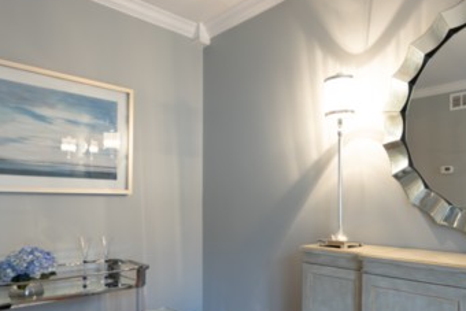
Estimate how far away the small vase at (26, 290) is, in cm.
199.1
